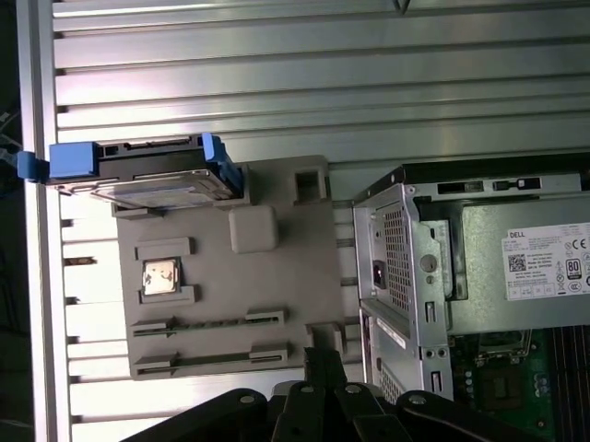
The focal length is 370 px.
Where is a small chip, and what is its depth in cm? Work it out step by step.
Pixel: (160, 273)
Endpoints: (143, 278), (177, 275)
Apparent span = sqrt((177 - 143)^2 + (278 - 275)^2) = 34 px
True span: about 3.3 cm
Distance from the camera = focal length * true span / apparent span = 370 * 3.3 / 34 = 35.9 cm
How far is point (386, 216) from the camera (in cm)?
29.8
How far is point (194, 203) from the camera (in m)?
0.342
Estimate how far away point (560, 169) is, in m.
0.209
